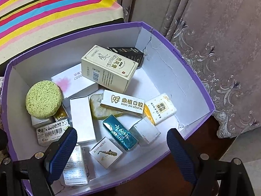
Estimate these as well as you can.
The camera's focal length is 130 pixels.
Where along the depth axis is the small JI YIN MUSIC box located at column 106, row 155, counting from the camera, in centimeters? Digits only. 19.1
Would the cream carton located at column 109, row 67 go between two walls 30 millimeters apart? No
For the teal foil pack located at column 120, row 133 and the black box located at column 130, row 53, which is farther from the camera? black box
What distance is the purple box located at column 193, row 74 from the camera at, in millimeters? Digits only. 209
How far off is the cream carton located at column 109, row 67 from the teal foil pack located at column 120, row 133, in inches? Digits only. 4.6
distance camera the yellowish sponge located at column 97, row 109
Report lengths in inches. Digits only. 9.5
